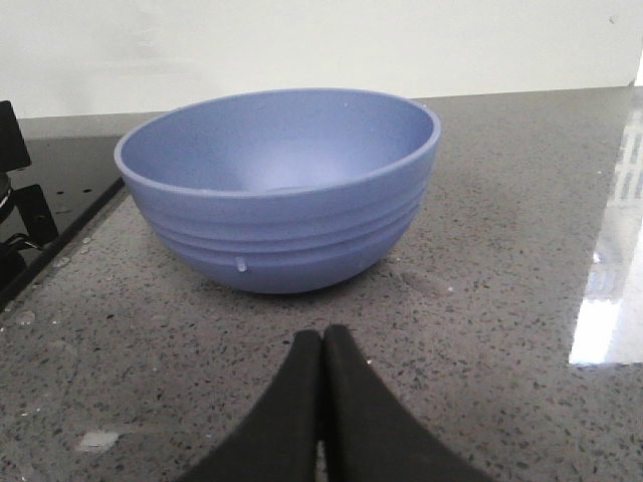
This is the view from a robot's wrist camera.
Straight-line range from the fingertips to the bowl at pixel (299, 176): 20.5 centimeters.
